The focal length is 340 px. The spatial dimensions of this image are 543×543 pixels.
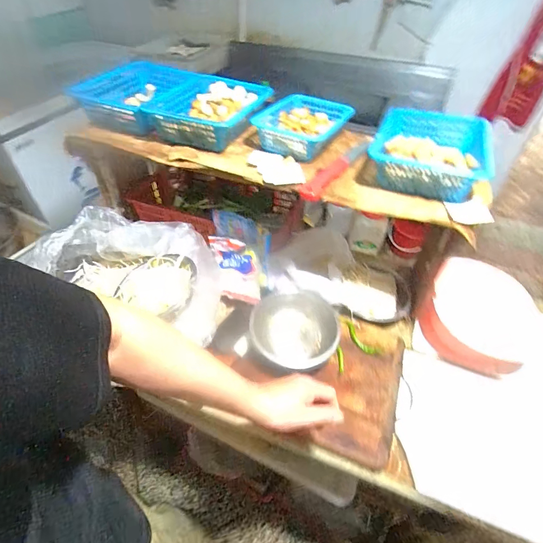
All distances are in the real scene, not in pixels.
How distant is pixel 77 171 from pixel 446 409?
5.690 feet

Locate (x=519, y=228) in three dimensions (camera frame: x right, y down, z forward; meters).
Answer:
(1.591, -0.276, 2.157)

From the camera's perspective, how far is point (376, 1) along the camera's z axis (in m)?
1.514

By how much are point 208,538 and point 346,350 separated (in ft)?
2.832

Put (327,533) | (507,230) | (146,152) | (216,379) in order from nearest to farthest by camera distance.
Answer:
(216,379) → (146,152) → (327,533) → (507,230)

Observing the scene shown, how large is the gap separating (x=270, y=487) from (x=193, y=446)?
30.5cm

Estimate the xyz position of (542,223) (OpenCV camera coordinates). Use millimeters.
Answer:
(1678, -297, 2078)

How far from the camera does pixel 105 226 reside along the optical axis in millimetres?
842

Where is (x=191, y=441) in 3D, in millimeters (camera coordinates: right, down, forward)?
(-292, 616, 1219)

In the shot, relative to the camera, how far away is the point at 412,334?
79.4cm

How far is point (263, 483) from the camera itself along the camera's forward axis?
45.41 inches

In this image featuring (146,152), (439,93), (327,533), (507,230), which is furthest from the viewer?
(507,230)

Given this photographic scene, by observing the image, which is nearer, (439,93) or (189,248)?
(189,248)

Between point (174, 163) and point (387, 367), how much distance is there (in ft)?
2.012

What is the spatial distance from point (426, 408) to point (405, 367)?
0.087m

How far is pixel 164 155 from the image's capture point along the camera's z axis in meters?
0.696

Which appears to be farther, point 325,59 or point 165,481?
point 325,59

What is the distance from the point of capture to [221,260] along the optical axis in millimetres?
836

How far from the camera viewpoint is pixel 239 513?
3.684 ft

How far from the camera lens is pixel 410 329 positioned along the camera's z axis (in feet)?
2.619

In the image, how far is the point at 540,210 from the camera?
82.22 inches

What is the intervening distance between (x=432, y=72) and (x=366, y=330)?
152.3cm
